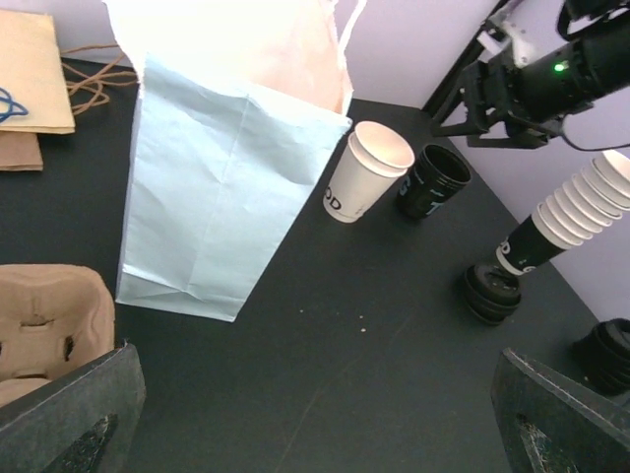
If I exchange the positions of the cream-white paper coffee cup and the brown cardboard cup carrier, which way does the cream-white paper coffee cup travel in this photo, left or right?

left

Would a stick that only spans the distance from the camera to the cream-white paper coffee cup be long enough to touch the brown cardboard cup carrier from the camera?

yes

Suppose a fan blew on the brown cardboard cup carrier from the side that faces the centre of the picture. Which way would it get pushed, right or left?

left

If the camera's near clipping plane were pushed steadily outward, which of the cream-white paper coffee cup or the brown cardboard cup carrier would get clipped first?

the brown cardboard cup carrier

